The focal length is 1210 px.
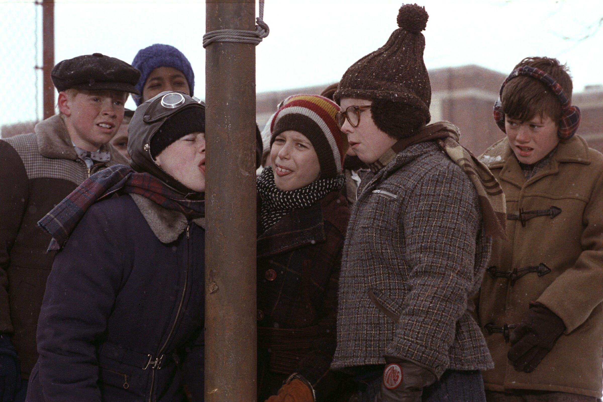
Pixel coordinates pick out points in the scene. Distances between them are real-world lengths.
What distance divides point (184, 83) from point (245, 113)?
5.09 meters

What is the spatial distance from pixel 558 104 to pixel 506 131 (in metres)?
0.36

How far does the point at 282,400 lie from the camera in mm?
4250

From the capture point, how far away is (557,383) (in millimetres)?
5102

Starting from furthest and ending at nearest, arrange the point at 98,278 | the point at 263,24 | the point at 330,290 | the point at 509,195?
1. the point at 509,195
2. the point at 330,290
3. the point at 98,278
4. the point at 263,24

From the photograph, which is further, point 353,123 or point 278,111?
point 278,111

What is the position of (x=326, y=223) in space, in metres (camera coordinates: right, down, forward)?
(0.10, 0.09, 4.95)

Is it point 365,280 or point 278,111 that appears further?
point 278,111

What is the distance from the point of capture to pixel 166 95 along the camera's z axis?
4.52 m

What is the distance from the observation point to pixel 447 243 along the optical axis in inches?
144

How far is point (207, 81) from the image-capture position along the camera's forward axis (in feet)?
9.64

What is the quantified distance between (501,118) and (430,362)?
8.77 ft

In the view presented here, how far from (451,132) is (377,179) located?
1.20ft

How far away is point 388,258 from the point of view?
3949mm

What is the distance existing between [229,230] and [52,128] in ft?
12.3

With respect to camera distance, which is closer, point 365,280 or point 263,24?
point 263,24

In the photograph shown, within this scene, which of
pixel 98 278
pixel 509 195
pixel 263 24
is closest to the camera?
pixel 263 24

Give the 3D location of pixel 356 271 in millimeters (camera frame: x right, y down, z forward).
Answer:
(184, 238, 4070)

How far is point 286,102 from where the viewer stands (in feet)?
18.1

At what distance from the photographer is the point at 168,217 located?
13.3 ft

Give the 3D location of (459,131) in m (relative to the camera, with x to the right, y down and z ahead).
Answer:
(0.59, -0.26, 4.50)

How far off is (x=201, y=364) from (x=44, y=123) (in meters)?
2.49

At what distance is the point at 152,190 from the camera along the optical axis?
13.5ft
